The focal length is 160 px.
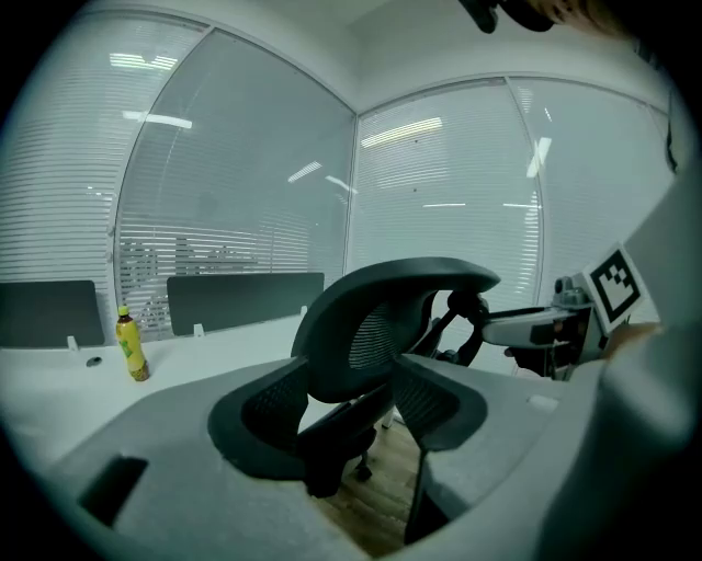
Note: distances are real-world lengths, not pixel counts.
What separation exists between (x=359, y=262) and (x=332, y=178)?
63.0 cm

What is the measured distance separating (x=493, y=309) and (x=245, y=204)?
130.3cm

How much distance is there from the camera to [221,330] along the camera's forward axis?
60.1cm

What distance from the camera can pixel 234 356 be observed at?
1.682 ft

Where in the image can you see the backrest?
(378, 330)

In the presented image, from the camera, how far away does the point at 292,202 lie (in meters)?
0.848

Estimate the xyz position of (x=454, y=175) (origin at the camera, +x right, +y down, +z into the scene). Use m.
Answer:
(0.570, -0.567, 0.758)

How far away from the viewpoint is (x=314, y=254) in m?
1.013

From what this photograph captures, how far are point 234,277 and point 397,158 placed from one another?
1.196 meters

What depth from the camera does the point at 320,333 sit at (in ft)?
0.398

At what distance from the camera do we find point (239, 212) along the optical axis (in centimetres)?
64.0

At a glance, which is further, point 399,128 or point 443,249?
point 399,128

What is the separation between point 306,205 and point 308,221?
0.100 metres

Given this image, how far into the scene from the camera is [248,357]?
538 millimetres

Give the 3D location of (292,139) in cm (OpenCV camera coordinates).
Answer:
(-35.3, -79.9, 76.7)

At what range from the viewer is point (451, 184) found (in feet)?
2.539

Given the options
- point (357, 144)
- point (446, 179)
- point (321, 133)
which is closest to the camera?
point (446, 179)

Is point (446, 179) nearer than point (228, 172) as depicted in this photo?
No
